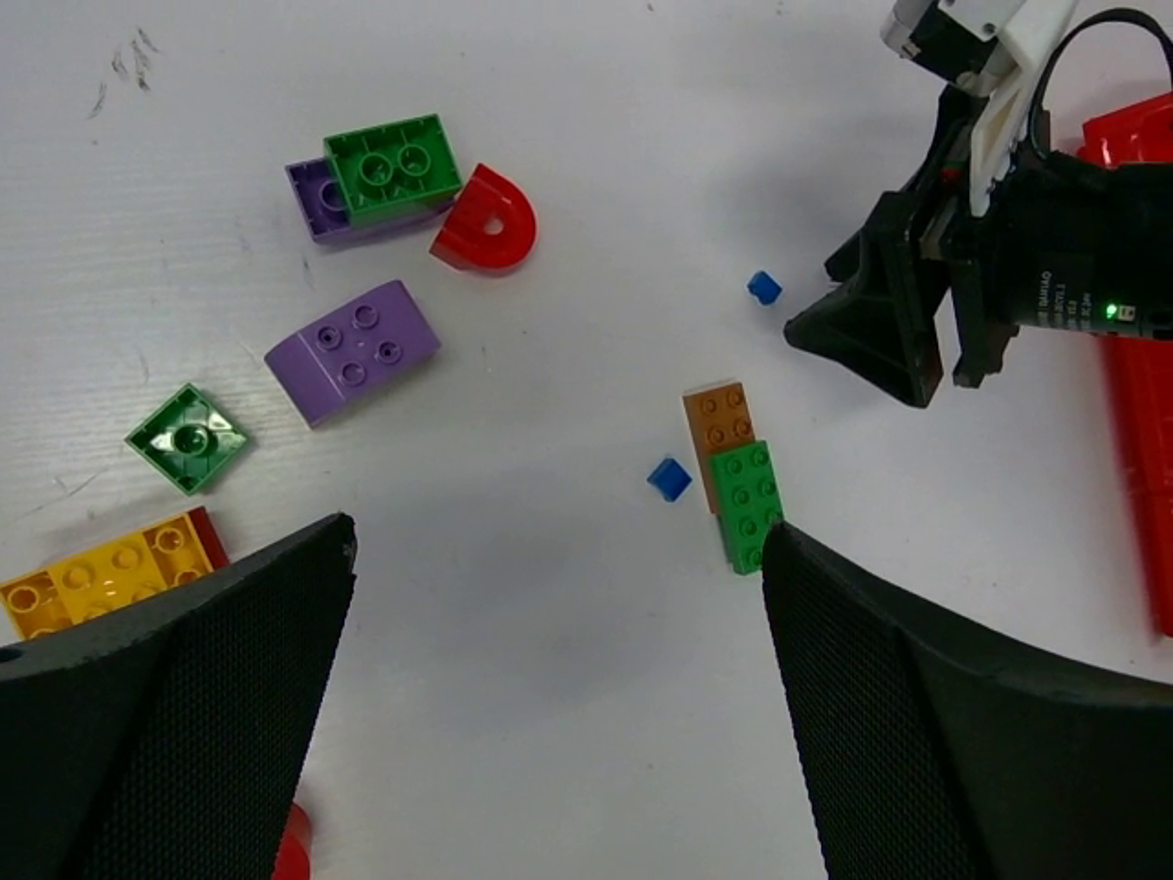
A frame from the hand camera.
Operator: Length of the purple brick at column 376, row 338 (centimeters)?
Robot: 5.9 cm.
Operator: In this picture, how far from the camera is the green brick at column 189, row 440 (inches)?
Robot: I'd estimate 11.1 in.
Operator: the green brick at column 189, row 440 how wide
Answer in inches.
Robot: Probably around 1.2 in.
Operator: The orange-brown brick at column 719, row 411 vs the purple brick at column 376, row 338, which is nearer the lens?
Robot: the purple brick
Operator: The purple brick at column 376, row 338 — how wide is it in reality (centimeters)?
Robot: It's about 3.2 cm across.
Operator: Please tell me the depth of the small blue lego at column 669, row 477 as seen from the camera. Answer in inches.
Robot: 14.4 in from the camera.
